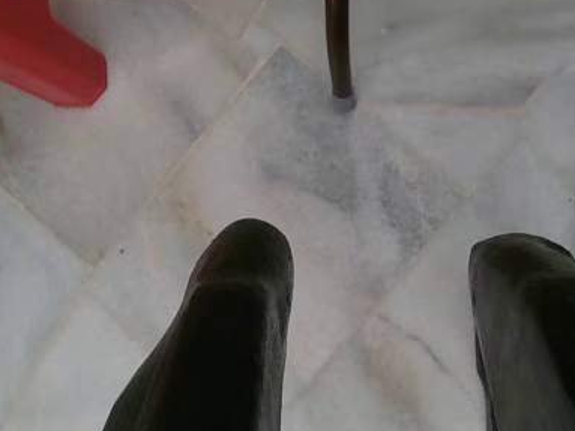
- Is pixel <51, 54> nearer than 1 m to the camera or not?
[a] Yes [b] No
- [a]
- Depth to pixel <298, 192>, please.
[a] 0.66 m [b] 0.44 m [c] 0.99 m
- [a]
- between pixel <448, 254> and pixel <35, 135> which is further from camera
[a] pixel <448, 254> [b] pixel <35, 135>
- [b]
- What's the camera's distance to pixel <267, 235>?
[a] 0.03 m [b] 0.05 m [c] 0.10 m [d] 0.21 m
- [c]
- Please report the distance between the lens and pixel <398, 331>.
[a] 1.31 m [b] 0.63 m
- [b]
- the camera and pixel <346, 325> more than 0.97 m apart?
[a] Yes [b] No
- [b]
